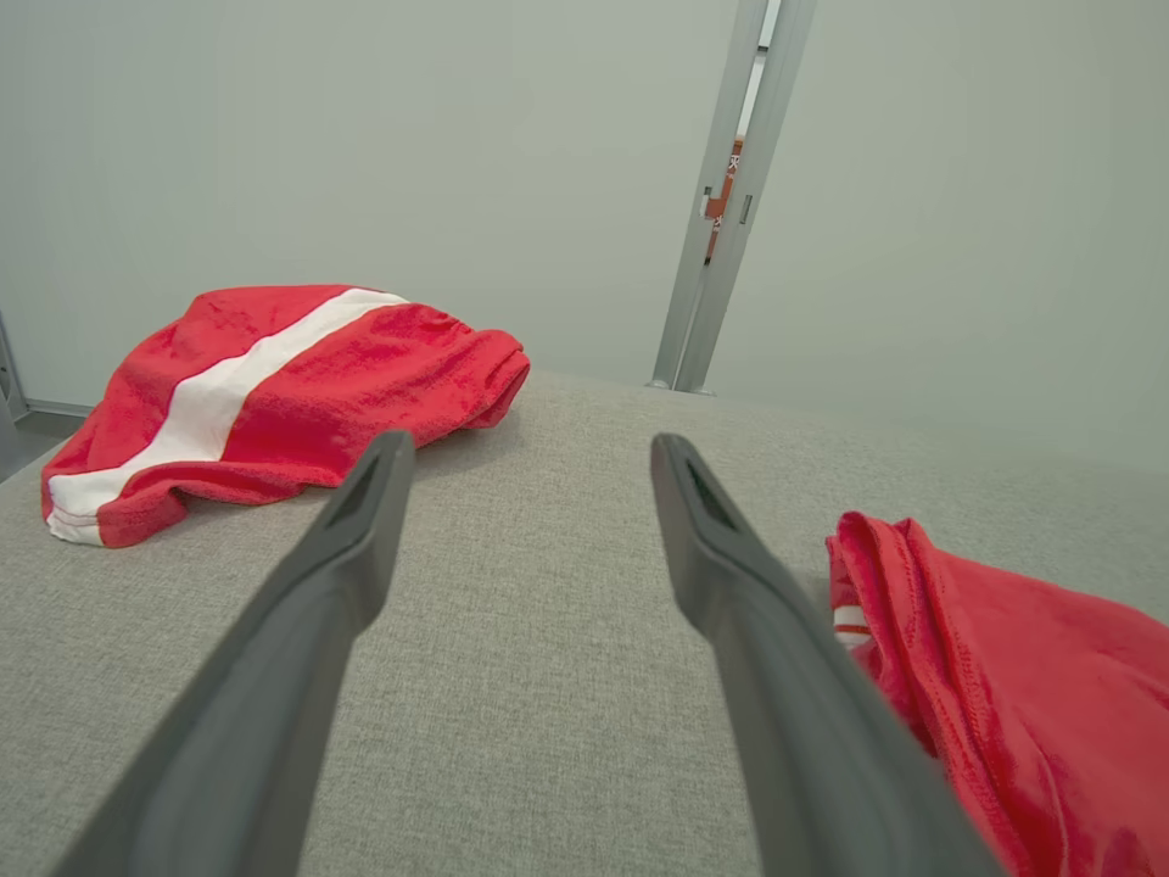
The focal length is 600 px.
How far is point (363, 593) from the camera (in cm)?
8.1
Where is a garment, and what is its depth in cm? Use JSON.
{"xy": [255, 394], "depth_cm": 30.9}
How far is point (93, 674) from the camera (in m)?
0.224
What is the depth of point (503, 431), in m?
0.400
